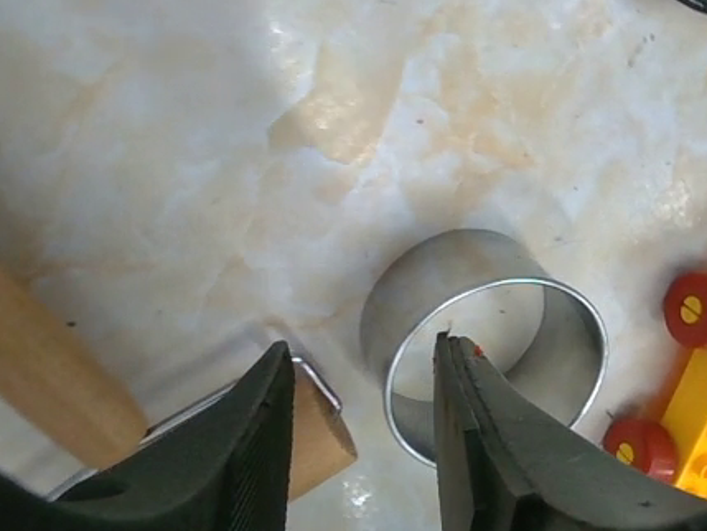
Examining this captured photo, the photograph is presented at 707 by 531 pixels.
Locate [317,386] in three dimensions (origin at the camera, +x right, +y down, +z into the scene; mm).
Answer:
(-11, 37, 219)

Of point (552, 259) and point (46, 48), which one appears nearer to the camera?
point (46, 48)

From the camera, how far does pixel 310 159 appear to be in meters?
0.199

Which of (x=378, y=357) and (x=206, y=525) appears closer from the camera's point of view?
(x=206, y=525)

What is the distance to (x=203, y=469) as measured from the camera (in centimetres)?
8.2

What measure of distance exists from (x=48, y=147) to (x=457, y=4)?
0.369 ft

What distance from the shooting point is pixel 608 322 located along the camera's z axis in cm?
25.3

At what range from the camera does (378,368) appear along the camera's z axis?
21.5 cm

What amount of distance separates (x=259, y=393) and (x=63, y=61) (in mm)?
107

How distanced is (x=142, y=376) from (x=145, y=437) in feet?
0.059

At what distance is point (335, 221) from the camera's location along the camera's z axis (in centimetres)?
20.9

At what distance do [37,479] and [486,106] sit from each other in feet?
0.583

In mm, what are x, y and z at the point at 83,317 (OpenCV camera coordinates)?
(-76, 15, 203)

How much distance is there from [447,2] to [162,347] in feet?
0.418

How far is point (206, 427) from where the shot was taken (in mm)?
99

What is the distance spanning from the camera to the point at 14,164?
18.0 centimetres

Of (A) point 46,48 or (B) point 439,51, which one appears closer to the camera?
(A) point 46,48

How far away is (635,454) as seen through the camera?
0.262 m

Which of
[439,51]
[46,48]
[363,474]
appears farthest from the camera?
[363,474]

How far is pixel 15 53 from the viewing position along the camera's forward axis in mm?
170

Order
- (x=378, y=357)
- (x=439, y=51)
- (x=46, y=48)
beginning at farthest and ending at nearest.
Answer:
(x=378, y=357)
(x=439, y=51)
(x=46, y=48)

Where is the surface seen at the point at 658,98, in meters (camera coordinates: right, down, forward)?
(0.095, -0.052, 0.218)

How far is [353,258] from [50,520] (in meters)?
0.175
